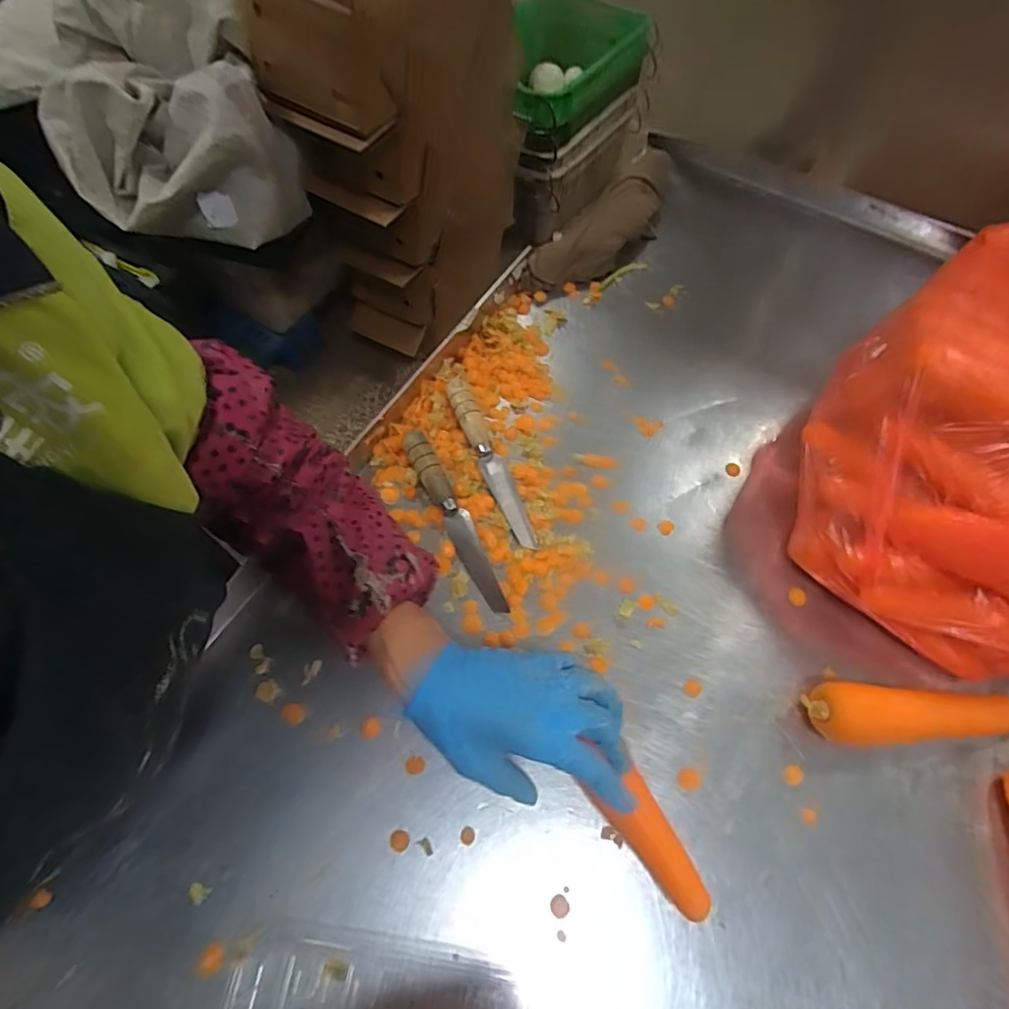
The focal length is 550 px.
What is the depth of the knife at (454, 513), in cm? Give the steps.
Edge pixels: (409, 430), (503, 614)
Actual size across the view ≈ 20.1 cm
Size in the image = √((503 − 409)² + (614 − 430)²) = 207 px
Depth = focal length × actual size ÷ size in the image = 550 × 20.1 ÷ 207 = 53.4 cm
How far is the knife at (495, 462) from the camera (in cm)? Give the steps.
Edge pixels: (451, 375), (531, 550)
Actual size across the view ≈ 19.8 cm
Size in the image = √((531 − 451)² + (550 − 375)²) = 192 px
Depth = focal length × actual size ÷ size in the image = 550 × 19.8 ÷ 192 = 56.7 cm
